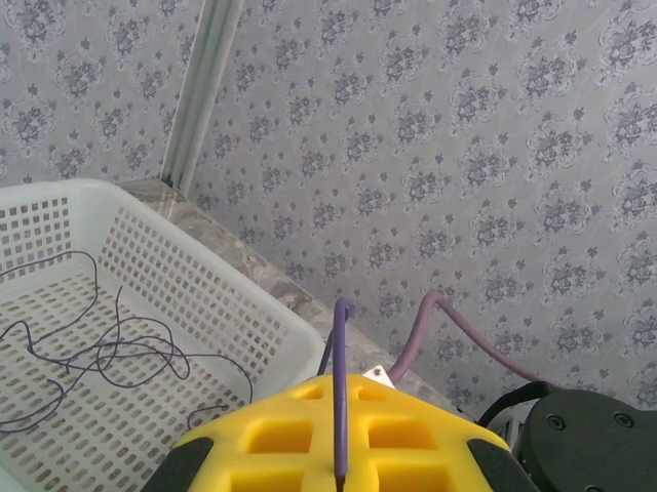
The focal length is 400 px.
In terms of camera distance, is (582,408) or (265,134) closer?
(582,408)

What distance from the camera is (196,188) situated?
2.585 feet

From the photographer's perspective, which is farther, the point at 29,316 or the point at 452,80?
the point at 452,80

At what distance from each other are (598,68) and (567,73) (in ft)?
0.104

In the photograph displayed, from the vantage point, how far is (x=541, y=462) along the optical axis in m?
0.141

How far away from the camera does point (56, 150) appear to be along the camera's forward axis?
0.565 m

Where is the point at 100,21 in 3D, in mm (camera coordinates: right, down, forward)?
(-300, -291, 512)

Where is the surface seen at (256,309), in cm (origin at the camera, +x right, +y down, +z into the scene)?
(-8.3, 6.7, 43.1)

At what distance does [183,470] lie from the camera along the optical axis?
55 mm

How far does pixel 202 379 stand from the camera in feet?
1.417

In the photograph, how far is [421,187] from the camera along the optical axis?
589mm

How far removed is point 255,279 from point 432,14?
0.443m

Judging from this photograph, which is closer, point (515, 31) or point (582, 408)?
point (582, 408)

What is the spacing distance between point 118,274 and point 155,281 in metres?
0.053

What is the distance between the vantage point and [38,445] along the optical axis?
321mm

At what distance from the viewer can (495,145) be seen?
529 mm

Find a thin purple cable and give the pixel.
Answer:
(339, 349)

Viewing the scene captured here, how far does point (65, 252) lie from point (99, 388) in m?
0.176
